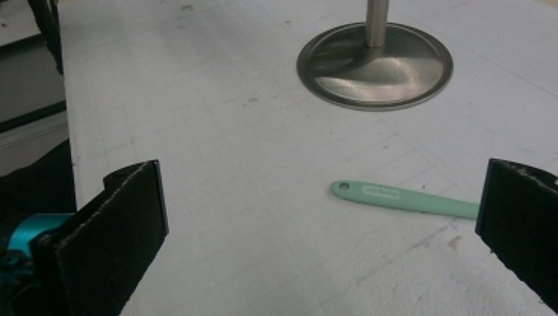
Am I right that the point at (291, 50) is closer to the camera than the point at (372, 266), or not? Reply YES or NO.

NO

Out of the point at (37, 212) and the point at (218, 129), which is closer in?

point at (218, 129)

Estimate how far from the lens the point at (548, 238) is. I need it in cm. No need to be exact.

7

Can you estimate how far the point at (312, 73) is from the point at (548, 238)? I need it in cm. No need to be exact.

26

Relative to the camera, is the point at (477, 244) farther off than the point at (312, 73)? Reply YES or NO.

NO

